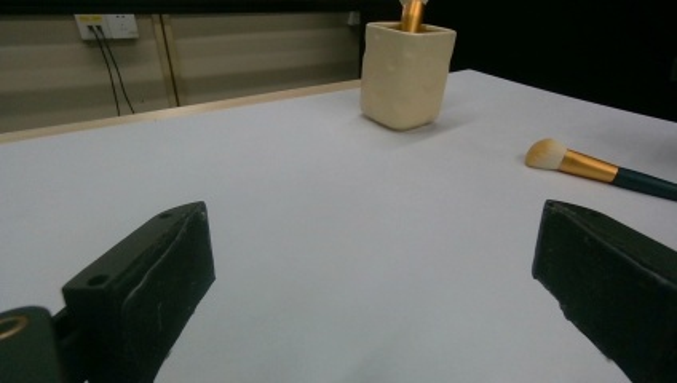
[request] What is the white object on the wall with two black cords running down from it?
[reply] It is an electrical power outlet.
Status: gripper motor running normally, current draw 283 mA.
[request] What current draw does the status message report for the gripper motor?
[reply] 283 mA
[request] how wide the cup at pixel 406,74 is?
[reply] 3.7 inches
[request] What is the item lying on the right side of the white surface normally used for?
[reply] Applying makeup
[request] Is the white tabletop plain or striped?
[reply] Plain
